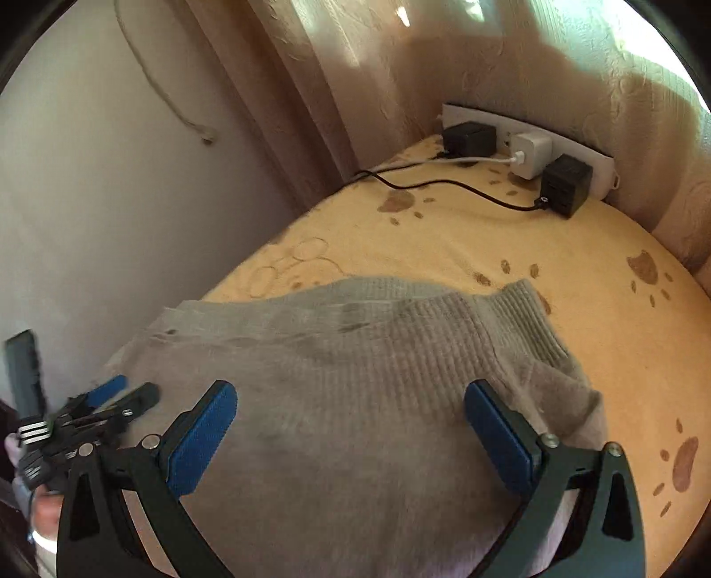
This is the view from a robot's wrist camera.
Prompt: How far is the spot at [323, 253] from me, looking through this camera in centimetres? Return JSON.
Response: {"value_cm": 26.4}

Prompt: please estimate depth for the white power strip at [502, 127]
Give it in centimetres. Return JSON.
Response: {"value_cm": 24.3}

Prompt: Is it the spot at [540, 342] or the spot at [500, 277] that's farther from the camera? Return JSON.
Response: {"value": "spot at [500, 277]"}

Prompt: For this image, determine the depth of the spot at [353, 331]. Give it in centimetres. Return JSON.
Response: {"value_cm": 16.3}

